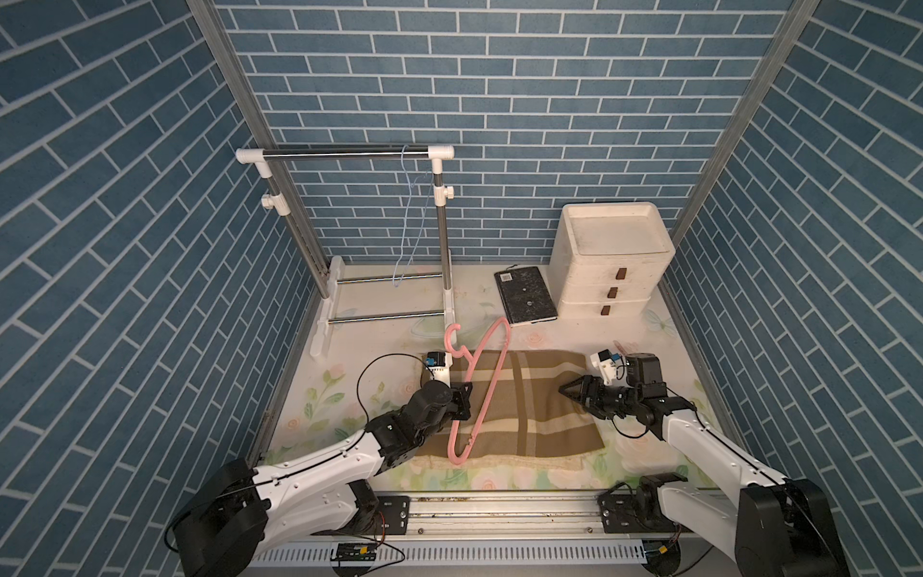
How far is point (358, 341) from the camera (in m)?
1.04
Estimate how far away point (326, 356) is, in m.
1.00
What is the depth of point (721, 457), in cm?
49.9
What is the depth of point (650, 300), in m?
1.05
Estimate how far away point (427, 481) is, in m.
0.80
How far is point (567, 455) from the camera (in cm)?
79.6
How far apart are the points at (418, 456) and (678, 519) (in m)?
0.52
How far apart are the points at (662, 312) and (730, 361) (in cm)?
23.0
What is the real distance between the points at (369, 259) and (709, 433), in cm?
107.7
